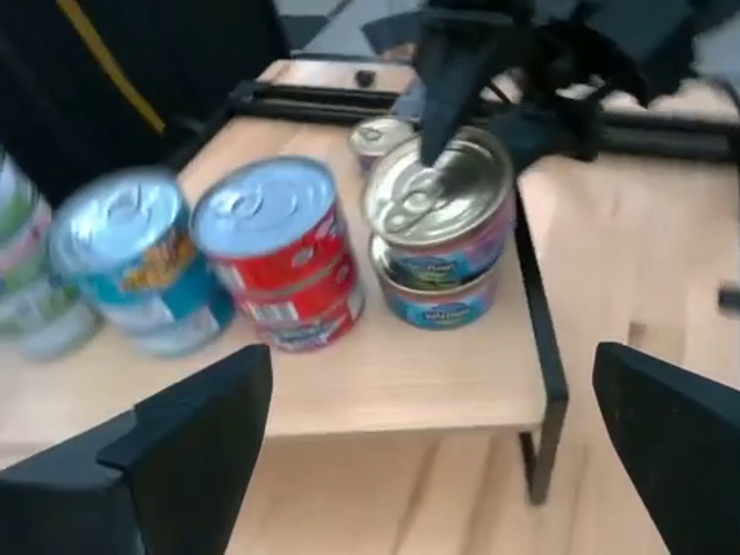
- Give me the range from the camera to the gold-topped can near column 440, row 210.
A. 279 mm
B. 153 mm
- A
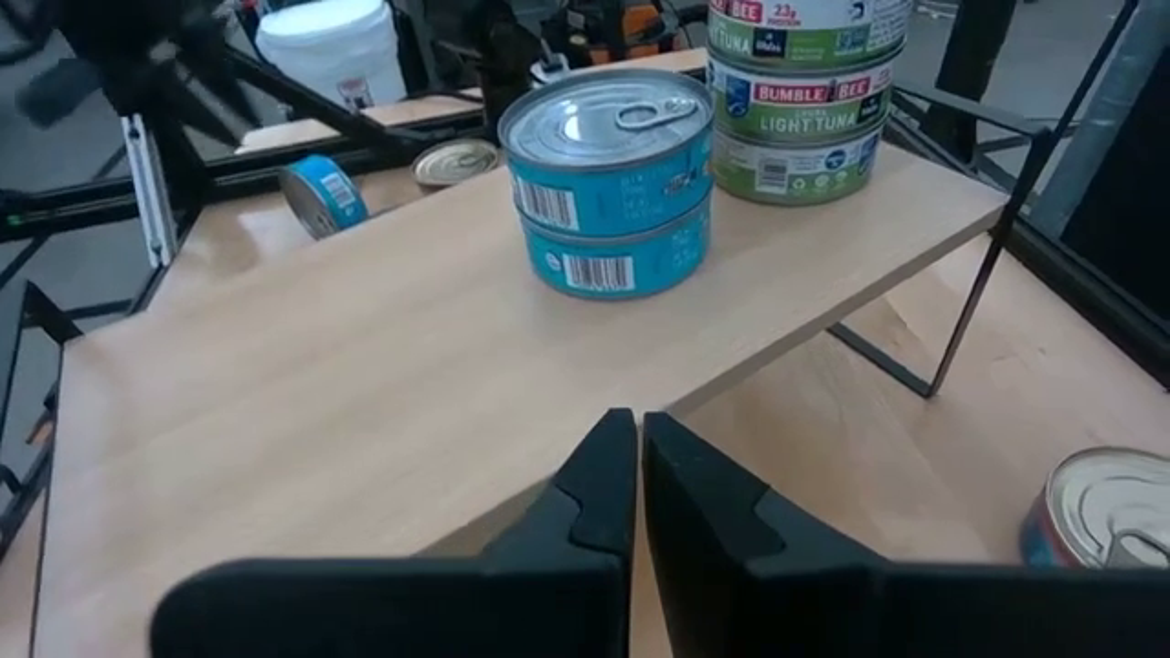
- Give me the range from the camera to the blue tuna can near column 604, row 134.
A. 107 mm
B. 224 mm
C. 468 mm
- B
